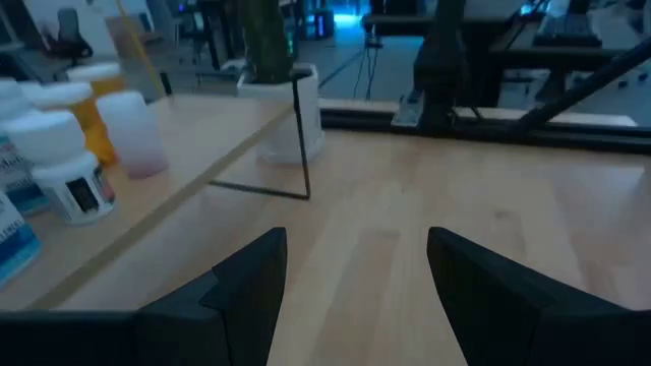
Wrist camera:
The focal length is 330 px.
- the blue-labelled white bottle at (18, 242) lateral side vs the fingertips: left
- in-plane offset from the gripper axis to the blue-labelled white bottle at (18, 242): left 17.7cm; down 3.3cm
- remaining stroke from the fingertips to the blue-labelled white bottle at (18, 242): 5.8cm
